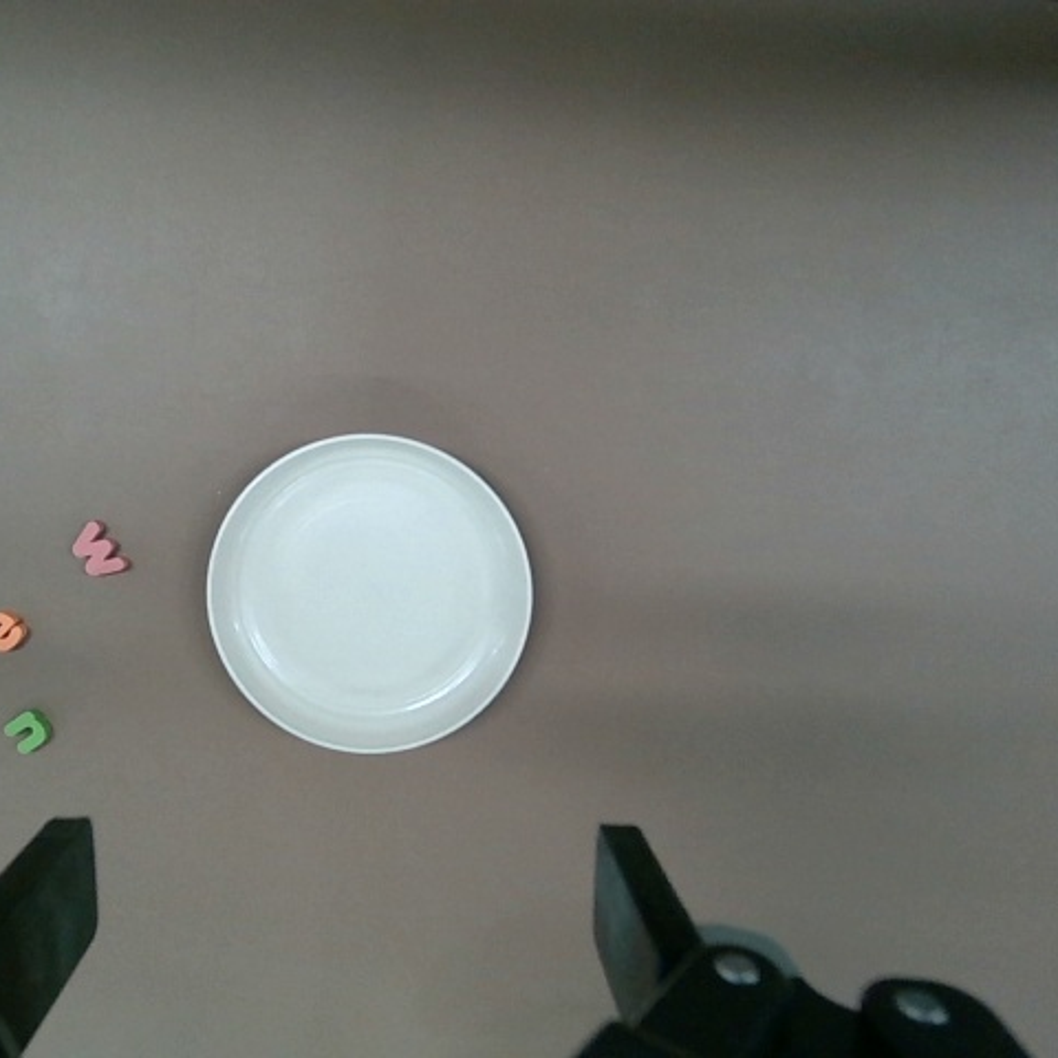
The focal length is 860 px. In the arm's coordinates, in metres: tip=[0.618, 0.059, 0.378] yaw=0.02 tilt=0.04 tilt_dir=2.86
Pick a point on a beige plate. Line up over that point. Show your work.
Beige plate: pixel (371, 591)
Where the gripper would land: (408, 565)
Offset right in the image ≈ -0.023 m
Offset up in the image ≈ -0.017 m
Image right, in the arm's axes = (cos(yaw), sin(yaw)) = (cos(0.02), sin(0.02)) = (1.000, 0.020)
Image up, in the arm's axes = (-sin(yaw), cos(yaw)) = (-0.020, 1.000)
Move = offset right × image right + offset up × image up = -0.023 × (1.000, 0.020) + (-0.017) × (-0.020, 1.000) = (-0.023, -0.017) m
New position = tip + move = (0.618, 0.059) + (-0.023, -0.017) = (0.595, 0.042) m
Distance to move = √((-0.023)² + (-0.017)²) = 0.029 m
Already lined up (within 0.02 m)? 0.029 ≥ 0.02, so no
